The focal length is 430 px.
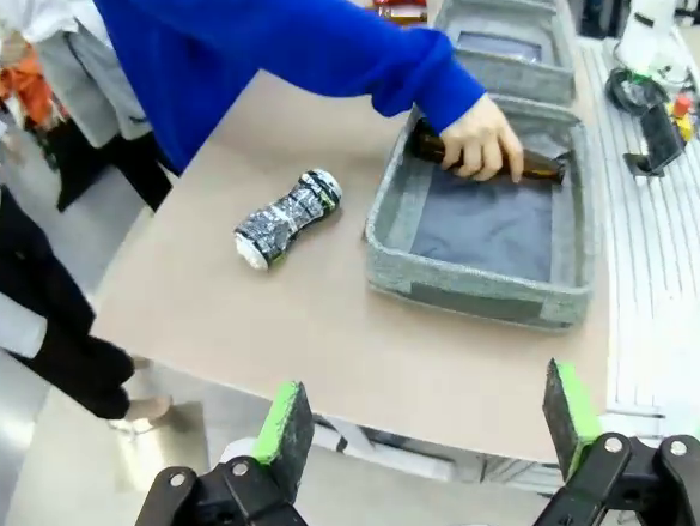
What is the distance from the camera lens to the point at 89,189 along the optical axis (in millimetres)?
1865

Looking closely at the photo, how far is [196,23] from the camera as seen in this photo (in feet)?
1.34

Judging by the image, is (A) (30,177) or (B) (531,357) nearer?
(B) (531,357)

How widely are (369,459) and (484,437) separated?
2.708ft

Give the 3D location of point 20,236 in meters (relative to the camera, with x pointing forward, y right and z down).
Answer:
(0.699, -0.664, -0.055)

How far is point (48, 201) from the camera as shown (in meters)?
1.83

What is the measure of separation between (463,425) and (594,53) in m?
1.04

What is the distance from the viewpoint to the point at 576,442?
9.7cm

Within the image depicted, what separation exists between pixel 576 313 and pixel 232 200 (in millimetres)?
436

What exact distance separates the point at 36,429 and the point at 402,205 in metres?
1.60

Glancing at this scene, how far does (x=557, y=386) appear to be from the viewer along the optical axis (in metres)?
0.12

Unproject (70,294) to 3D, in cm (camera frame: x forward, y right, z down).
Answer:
(90.8, -68.5, 7.5)

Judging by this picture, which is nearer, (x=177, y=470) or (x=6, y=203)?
(x=177, y=470)

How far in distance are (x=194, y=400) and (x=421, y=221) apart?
107.3 centimetres

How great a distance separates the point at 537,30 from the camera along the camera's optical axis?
2.239 feet

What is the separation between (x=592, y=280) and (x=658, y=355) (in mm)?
281

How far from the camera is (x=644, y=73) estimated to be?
0.81m

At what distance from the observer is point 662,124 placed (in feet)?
1.99

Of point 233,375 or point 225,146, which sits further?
point 225,146

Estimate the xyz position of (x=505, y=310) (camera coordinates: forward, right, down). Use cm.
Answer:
(39.8, 14.9, 4.6)

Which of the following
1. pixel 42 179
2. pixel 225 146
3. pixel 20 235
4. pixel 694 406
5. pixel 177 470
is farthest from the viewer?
pixel 42 179

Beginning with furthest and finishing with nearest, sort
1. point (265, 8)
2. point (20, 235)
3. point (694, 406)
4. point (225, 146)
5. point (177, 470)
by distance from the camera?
1. point (20, 235)
2. point (225, 146)
3. point (694, 406)
4. point (265, 8)
5. point (177, 470)

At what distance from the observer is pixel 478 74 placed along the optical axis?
54.5 cm
